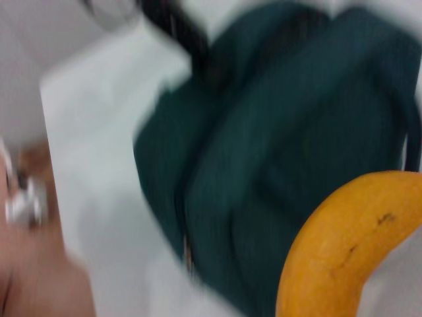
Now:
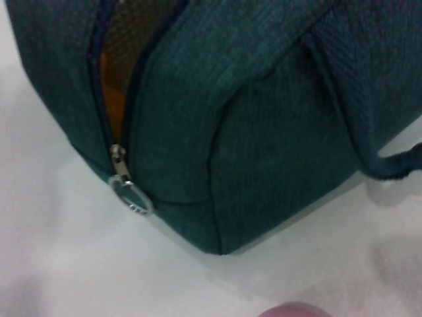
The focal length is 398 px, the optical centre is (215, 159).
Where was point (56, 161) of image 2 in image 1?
[141, 261]
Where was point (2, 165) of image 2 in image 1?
[102, 267]
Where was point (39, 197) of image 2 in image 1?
[130, 289]
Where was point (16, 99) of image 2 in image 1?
[109, 217]
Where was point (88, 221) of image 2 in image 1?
[167, 304]
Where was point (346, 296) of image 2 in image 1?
out of view
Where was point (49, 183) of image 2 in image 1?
[137, 278]
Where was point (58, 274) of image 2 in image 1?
out of view
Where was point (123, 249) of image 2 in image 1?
out of view
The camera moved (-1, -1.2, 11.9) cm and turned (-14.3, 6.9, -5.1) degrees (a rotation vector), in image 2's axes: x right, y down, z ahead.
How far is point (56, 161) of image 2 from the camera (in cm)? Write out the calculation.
In image 1: (141, 261)
Lens distortion: small
Without the rotation = (141, 261) rotated by (14.3, -6.9, 5.1) degrees = (88, 152)
Parallax in x = 88 - 56 = 32 px
Pixels from centre = 88 - 215 = -127 px
Depth = (focal length × move right - pixels from centre × move ahead) / parallax = (398 × (-1) - (-127) × 11.9) / 32 = (-398 - (-1511.3)) / 32 = 1113.3 / 32 = 34.8 cm
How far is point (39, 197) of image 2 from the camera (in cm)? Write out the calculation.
In image 1: (130, 289)
Lens distortion: small
Without the rotation = (130, 289) rotated by (14.3, -6.9, 5.1) degrees = (77, 178)
Parallax in x = 77 - 39 = 38 px
Pixels from centre = 77 - 215 = -138 px
Depth = (focal length × move right - pixels from centre × move ahead) / parallax = (398 × (-1) - (-138) × 11.9) / 38 = (-398 - (-1642.2)) / 38 = 1244.2 / 38 = 32.7 cm
